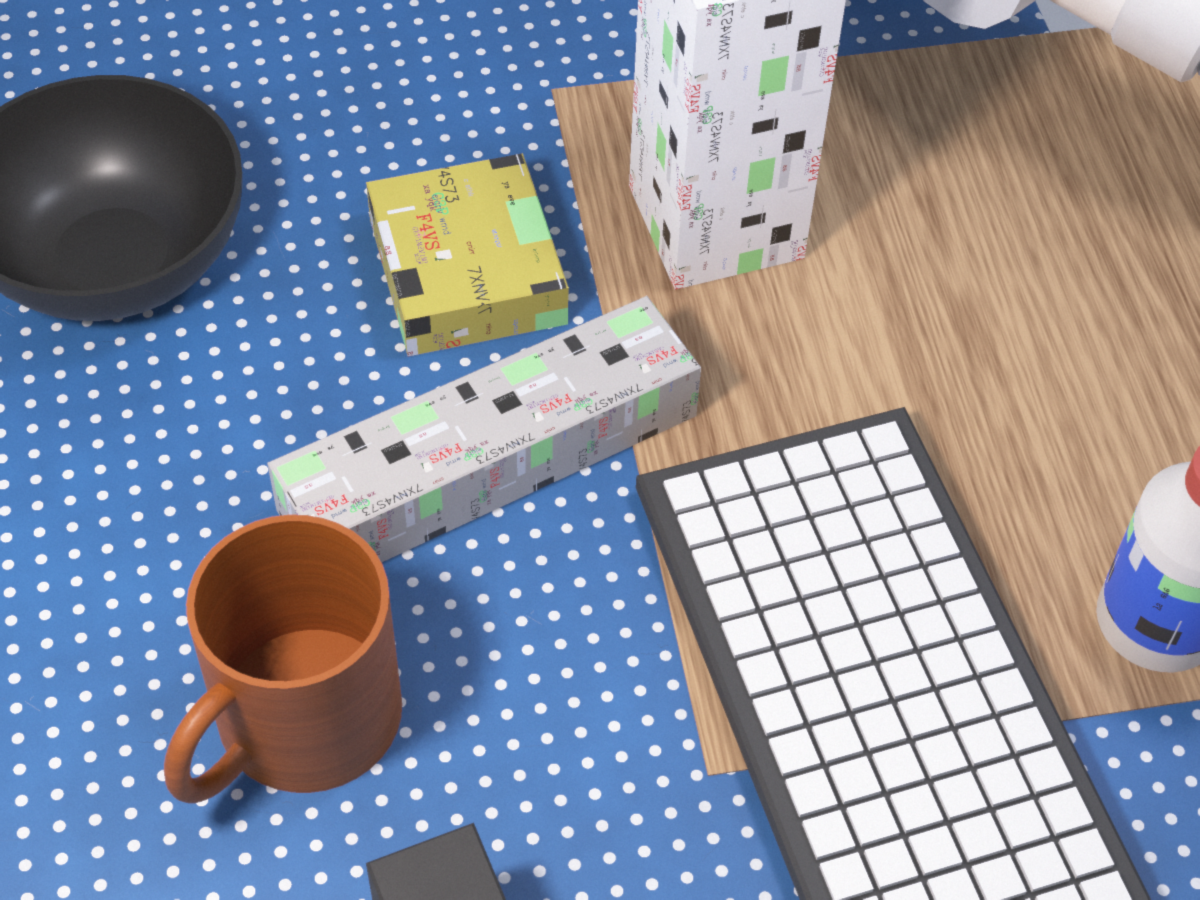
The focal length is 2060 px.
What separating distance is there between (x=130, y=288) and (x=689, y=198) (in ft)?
0.840

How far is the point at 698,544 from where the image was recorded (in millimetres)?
898

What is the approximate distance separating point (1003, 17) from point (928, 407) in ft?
0.601

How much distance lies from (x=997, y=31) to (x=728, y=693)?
1.443 feet

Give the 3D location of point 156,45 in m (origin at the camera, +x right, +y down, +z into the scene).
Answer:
(-0.234, -0.213, 1.087)

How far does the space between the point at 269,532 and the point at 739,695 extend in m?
0.205

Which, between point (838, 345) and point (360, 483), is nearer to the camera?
point (360, 483)

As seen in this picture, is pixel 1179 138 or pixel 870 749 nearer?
pixel 870 749

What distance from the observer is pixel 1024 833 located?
82.2 cm

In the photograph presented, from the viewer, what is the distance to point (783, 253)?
39.46 inches

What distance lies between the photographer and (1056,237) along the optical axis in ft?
3.358

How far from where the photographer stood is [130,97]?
1.006m

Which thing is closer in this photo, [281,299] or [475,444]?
[475,444]

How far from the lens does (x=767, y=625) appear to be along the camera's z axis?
877mm

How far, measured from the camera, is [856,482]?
0.916 metres

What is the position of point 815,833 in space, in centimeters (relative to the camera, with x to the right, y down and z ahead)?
(8.6, 15.2, 82.0)

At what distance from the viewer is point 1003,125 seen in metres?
1.066
